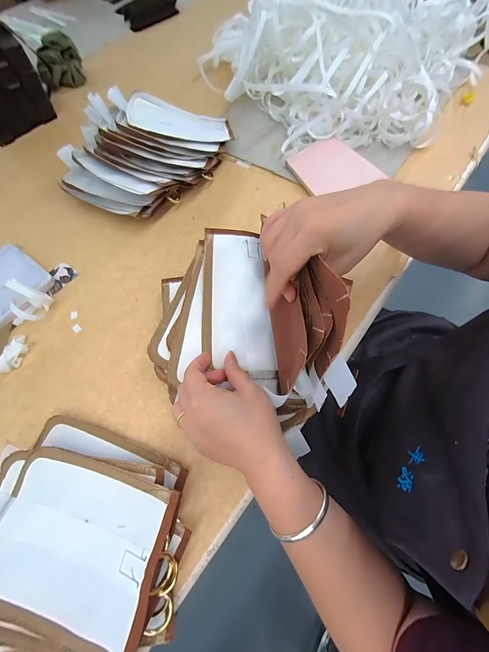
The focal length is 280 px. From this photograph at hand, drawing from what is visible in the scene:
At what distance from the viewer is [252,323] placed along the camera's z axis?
0.33 m

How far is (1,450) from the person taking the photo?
1.057ft

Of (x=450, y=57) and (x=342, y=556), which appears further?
(x=450, y=57)

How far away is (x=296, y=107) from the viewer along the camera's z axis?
0.52m

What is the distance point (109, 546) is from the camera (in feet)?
0.83

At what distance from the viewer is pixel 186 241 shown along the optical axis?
442 millimetres

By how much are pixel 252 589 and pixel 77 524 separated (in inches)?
53.85

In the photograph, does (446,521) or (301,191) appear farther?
(301,191)

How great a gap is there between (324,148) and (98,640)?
658 mm

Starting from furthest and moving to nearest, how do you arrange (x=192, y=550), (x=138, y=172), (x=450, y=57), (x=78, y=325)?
(x=450, y=57)
(x=138, y=172)
(x=78, y=325)
(x=192, y=550)

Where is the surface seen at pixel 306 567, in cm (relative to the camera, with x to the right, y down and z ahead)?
(5.1, 20.1, 23.1)

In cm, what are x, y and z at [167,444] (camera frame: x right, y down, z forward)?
(-8.9, 13.6, 32.1)

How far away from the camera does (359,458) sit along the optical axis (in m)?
0.33

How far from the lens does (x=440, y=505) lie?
191 mm

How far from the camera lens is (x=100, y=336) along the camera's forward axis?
1.248 feet

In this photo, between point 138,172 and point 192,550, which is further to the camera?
point 138,172

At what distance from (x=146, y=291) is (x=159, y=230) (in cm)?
11.3

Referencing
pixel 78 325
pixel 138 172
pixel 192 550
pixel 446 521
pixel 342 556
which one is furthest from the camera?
pixel 138 172

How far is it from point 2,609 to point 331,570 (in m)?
0.29

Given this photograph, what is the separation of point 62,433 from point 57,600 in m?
0.15

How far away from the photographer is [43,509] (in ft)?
0.93

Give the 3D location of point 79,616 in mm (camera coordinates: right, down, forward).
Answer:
(-138, 242, 233)

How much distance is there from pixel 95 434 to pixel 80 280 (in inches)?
9.02
